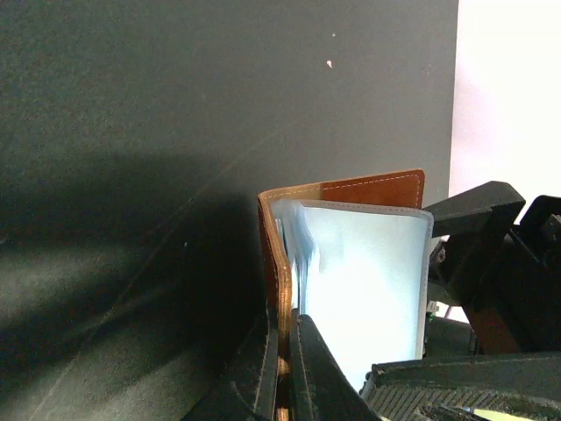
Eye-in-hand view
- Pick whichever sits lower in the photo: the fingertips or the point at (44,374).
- In the photo, the point at (44,374) appears lower than the fingertips.
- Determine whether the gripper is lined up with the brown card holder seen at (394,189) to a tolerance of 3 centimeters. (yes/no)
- no
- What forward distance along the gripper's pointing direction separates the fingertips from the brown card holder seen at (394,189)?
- The brown card holder seen at (394,189) is 7.5 centimeters ahead.
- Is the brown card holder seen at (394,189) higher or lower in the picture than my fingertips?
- The brown card holder seen at (394,189) is higher in the picture.
